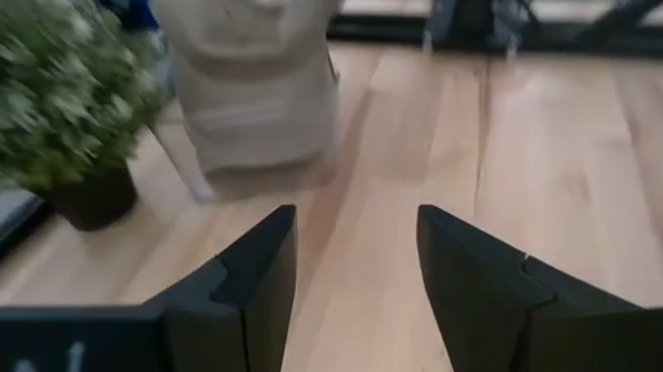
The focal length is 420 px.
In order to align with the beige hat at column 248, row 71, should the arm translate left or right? left
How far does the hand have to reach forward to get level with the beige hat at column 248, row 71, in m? 0.274 meters
